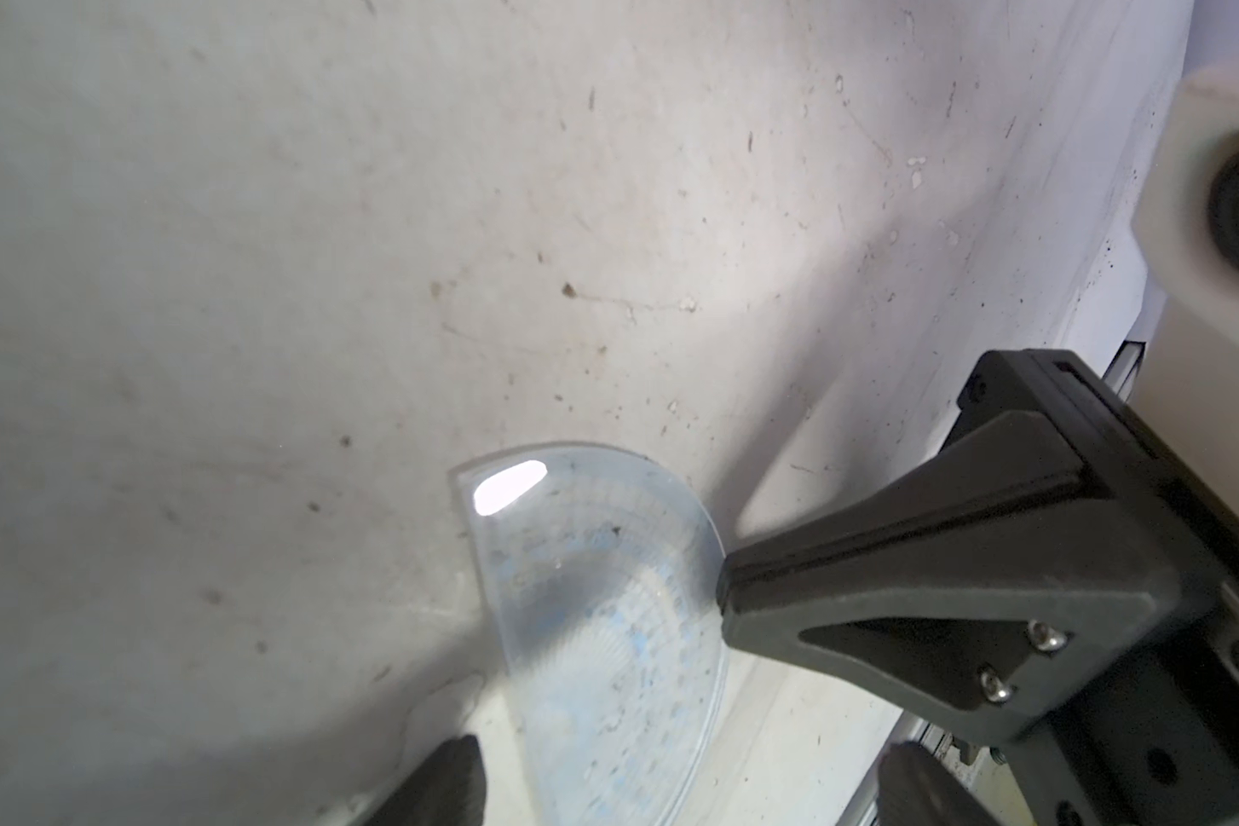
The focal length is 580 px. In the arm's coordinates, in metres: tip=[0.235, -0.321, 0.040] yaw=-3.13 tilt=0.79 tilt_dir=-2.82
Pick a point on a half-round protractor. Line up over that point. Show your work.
Half-round protractor: at (607, 653)
Going straight down, the gripper lands at: (588, 690)
Gap right in the picture ≈ 0.005 m
Gap up in the picture ≈ 0.006 m
Picture right, in the arm's axes = (cos(yaw), sin(yaw)) = (cos(-3.13), sin(-3.13)) = (-1.000, -0.012)
Picture up, in the arm's axes = (-sin(yaw), cos(yaw)) = (0.012, -1.000)
Move = gap right × picture right + gap up × picture up = 0.005 × (-1.000, -0.012) + 0.006 × (0.012, -1.000) = (-0.005, -0.006) m
Target = tip + move = (0.235, -0.321) + (-0.005, -0.006) = (0.230, -0.327) m
Length of the move = √((-0.005)² + (-0.006)²) = 0.008 m
Already lined up (within 0.02 m)? 0.008 < 0.02, so yes
